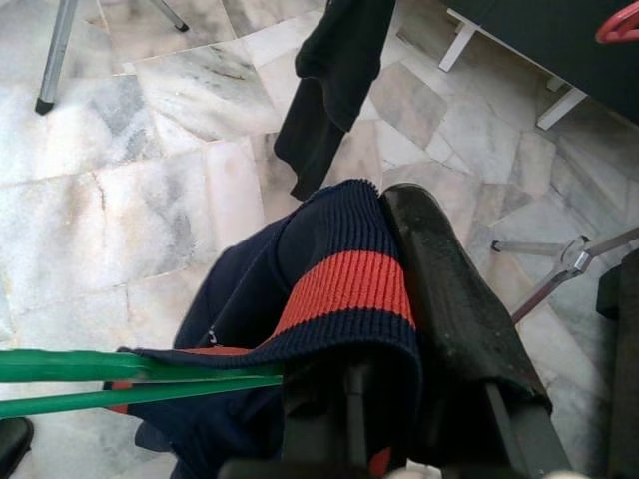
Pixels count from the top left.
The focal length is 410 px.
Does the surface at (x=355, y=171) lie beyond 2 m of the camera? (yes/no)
No

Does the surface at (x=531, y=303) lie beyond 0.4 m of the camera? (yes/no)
Yes

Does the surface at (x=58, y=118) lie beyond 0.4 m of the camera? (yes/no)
Yes

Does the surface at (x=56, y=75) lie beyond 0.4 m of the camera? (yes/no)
Yes

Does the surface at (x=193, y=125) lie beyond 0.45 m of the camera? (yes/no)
Yes

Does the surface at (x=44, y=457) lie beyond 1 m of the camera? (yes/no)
No

